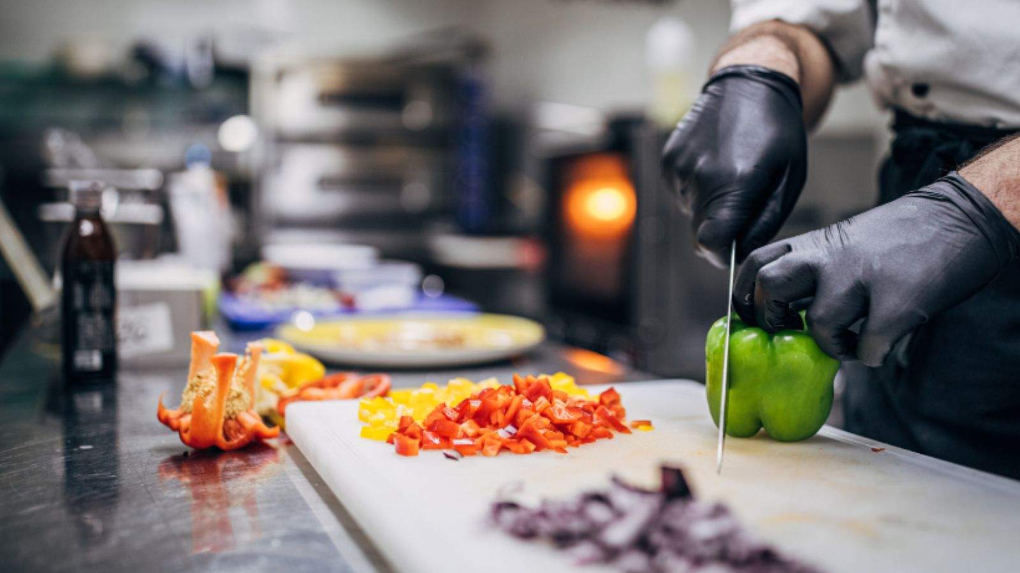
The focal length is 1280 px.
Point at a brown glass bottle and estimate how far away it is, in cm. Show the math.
Pixel: (89, 290)
Edges: (87, 181), (89, 377)
Apparent size = √((89 - 87)² + (377 - 181)²) = 196 px
Actual size ≈ 17.2 cm
Depth = focal length × actual size / apparent size = 1280 × 17.2 / 196 = 112.3 cm
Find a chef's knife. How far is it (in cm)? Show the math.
Pixel: (725, 363)
Edges: (719, 473), (734, 240)
Apparent size = √((734 - 719)² + (473 - 240)²) = 233 px
Actual size ≈ 16.5 cm
Depth = focal length × actual size / apparent size = 1280 × 16.5 / 233 = 90.6 cm
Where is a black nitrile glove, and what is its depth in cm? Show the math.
Pixel: (739, 159)
Edges: (719, 265), (756, 65)
Apparent size = √((756 - 719)² + (265 - 65)²) = 203 px
Actual size ≈ 16.0 cm
Depth = focal length × actual size / apparent size = 1280 × 16.0 / 203 = 100.9 cm
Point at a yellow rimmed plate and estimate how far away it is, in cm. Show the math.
Pixel: (415, 339)
Edges: (278, 337), (544, 337)
Apparent size = 544 - 278 = 266 px
Actual size ≈ 28.0 cm
Depth = focal length × actual size / apparent size = 1280 × 28.0 / 266 = 134.7 cm
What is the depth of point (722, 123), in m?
1.01
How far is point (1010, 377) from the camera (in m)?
0.97
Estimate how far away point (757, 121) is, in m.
1.00
